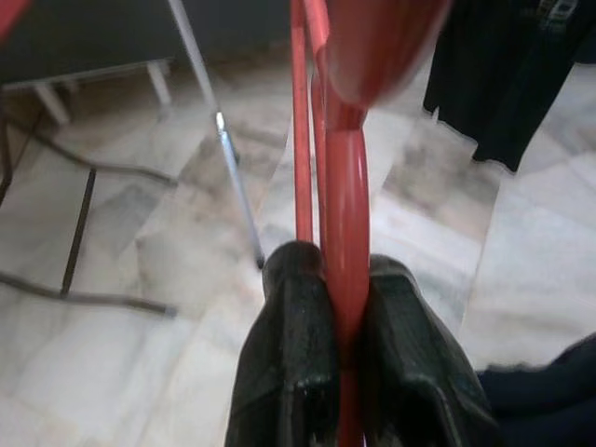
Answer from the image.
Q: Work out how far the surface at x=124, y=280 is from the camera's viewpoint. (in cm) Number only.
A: 93.8
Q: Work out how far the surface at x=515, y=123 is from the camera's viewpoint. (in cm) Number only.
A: 88.4
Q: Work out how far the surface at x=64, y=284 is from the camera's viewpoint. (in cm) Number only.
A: 81.1
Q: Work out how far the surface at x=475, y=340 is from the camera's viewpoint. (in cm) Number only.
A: 81.2
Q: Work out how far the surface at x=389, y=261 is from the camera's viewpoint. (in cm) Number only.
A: 7.7
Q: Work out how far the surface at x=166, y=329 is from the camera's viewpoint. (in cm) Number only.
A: 86.1
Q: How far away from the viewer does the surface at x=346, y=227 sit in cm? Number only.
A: 6.9
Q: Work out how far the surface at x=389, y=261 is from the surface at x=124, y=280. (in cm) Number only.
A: 98.7
